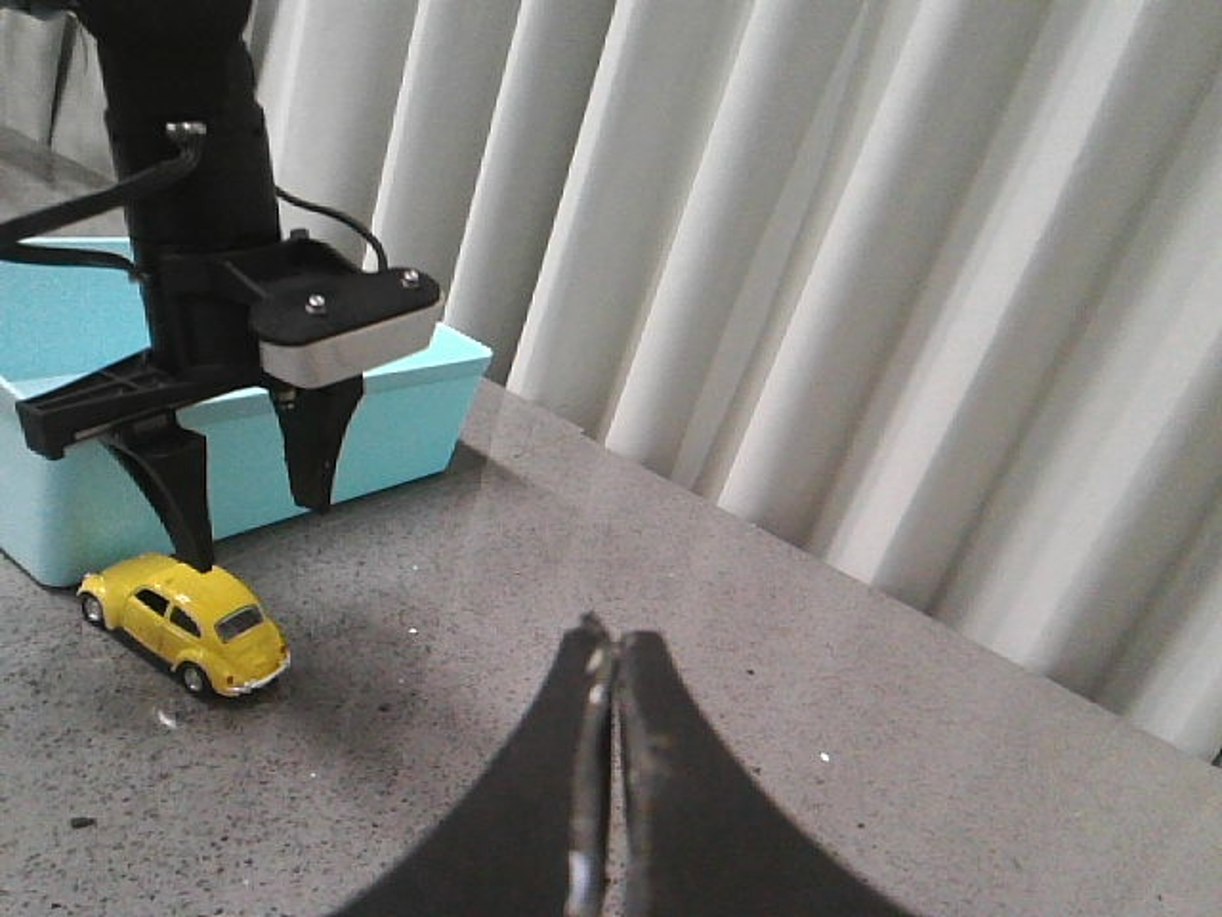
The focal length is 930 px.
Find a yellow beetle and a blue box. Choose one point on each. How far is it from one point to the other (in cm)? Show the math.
Yellow beetle: pixel (197, 619), depth ≈ 43.9 cm
Blue box: pixel (73, 514), depth ≈ 46.3 cm
Offset across the image ≈ 8.5 cm
Depth offset = 46.3 - 43.9 = 2.4 cm
Distance = sqrt(offset across the image^2 + depth offset^2) = sqrt(8.5^2 + 2.4^2) = 8.8 cm
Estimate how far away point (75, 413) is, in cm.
33.5
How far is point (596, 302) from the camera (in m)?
0.841
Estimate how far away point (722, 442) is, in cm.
82.8
